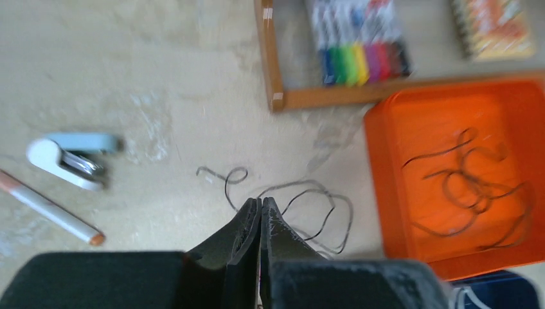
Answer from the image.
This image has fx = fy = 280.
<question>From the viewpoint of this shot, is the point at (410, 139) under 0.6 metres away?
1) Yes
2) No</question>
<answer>1)</answer>
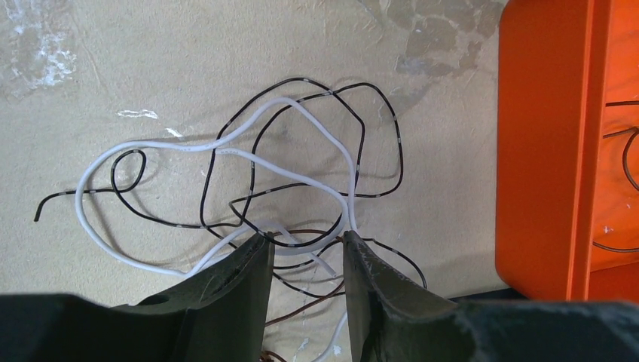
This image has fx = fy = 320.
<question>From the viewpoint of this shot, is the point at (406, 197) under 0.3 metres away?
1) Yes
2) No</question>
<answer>1)</answer>
